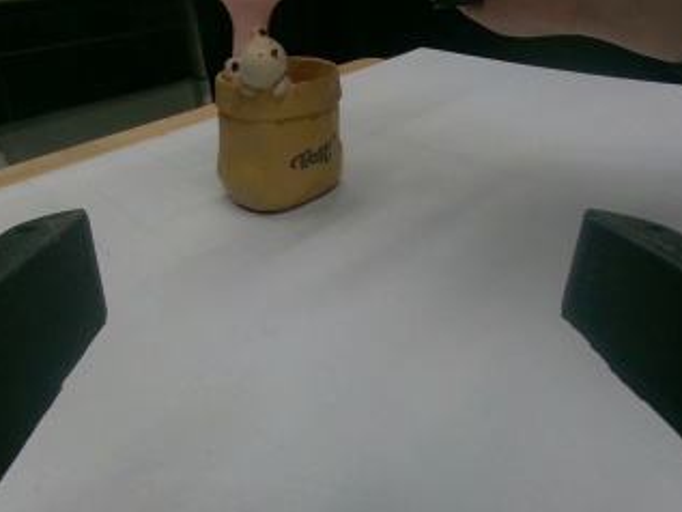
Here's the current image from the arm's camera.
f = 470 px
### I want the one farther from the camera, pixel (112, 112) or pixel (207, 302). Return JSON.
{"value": "pixel (112, 112)"}

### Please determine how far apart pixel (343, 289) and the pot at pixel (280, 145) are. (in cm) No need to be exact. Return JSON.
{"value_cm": 10}

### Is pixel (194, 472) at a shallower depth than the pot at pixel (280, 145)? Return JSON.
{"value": true}

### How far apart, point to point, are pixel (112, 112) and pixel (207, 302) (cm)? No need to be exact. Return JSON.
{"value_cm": 171}

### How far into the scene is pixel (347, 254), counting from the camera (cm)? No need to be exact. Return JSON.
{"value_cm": 26}

